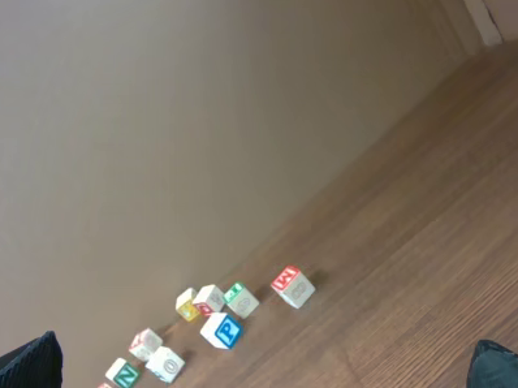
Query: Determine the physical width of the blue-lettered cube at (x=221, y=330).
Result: 4.2 centimetres
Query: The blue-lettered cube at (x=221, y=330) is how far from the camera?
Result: 48.3 centimetres
